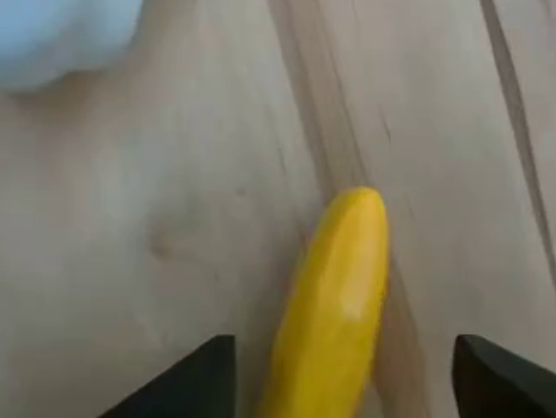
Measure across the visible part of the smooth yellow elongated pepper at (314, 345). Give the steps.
Physical span: about 1.8 cm
Edge pixels: (277, 335), (370, 362)
Apparent span = sqrt((370 - 277)^2 + (362 - 335)^2) = 97 px
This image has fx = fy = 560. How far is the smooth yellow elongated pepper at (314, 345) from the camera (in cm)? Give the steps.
Depth = focal length * physical span / apparent span = 560 * 1.8 / 97 = 10.4 cm
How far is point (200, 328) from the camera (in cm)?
11.4
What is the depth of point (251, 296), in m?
0.115
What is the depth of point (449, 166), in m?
0.117
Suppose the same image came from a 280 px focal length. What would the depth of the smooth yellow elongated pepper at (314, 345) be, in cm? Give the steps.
Depth = focal length * physical span / apparent span = 280 * 1.8 / 97 = 5.2 cm
